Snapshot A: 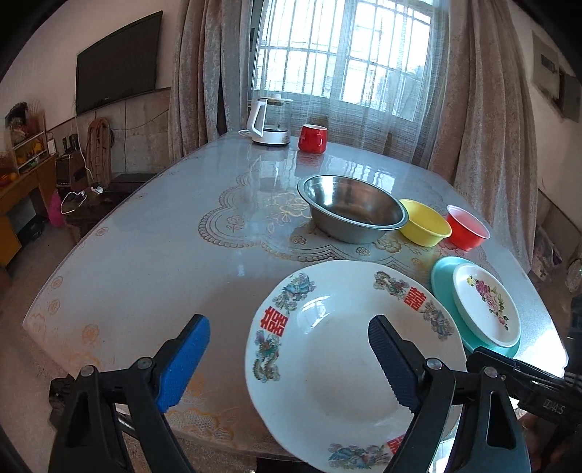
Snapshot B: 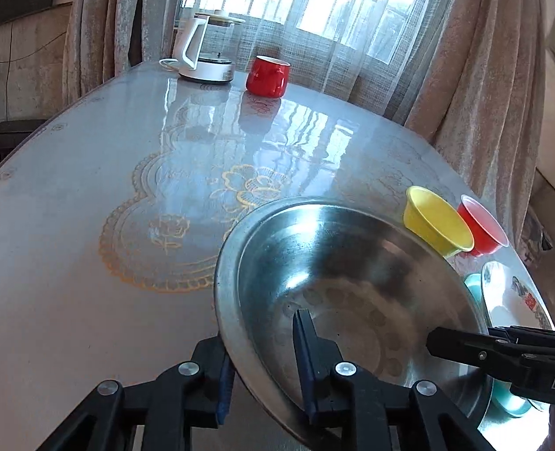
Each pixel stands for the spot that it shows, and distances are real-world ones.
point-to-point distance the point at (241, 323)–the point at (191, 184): 19.4 centimeters
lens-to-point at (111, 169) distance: 24.2 centimeters
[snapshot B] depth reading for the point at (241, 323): 9.7 centimeters
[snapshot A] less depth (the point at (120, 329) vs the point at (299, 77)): the point at (120, 329)
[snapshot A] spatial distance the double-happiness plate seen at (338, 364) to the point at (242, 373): 8.2 centimeters
